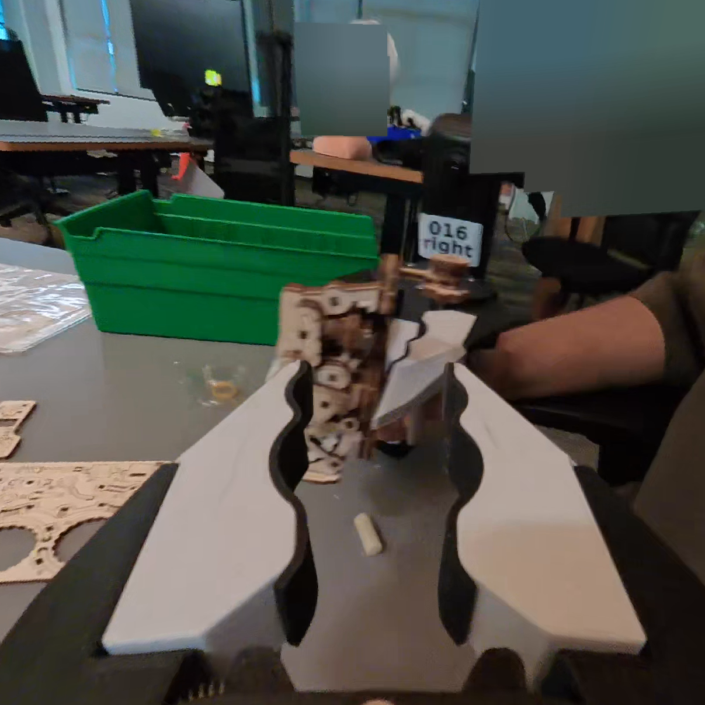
1. farther from camera: the point at (89, 215) or the point at (223, 654)?
point at (89, 215)
2. farther from camera: the point at (277, 140) or the point at (430, 492)?
point at (277, 140)
3. farther from camera: the point at (436, 375) or the point at (237, 402)?
point at (237, 402)
4. Say how far the point at (416, 452) is from the point at (430, 492). Give it in centimeters. A rough figure will do. Digits only.
4
5. Say the depth of the point at (416, 452). Give it in centimeters. A rough figure will do. Digits only.
34
6. How long would a straight line from the point at (436, 375) to the point at (223, 654) be in centimeters? A rough figure will do. Digits only.
15
